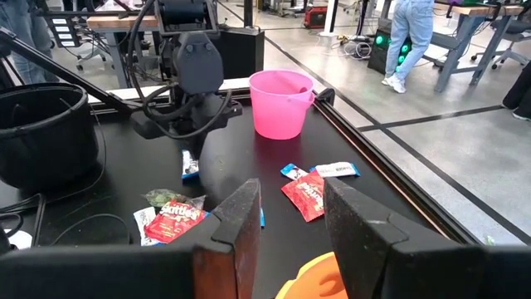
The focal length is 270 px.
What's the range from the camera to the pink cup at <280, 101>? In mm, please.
542 mm

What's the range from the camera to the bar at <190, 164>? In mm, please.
512 mm

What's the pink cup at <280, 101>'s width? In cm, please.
12.7 cm

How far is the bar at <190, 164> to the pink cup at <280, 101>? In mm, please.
215 mm

